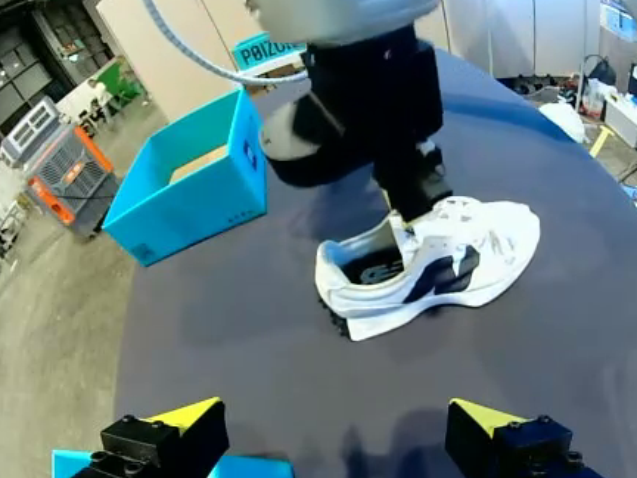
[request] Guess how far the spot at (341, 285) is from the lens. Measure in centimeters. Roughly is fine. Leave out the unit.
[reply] 31
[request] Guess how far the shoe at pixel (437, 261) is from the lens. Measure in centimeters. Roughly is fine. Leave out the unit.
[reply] 29
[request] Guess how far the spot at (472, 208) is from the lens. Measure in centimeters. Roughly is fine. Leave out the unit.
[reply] 31
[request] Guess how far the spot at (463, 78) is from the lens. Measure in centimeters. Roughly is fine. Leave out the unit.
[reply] 71
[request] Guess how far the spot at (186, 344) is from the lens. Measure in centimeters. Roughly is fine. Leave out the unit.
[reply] 43
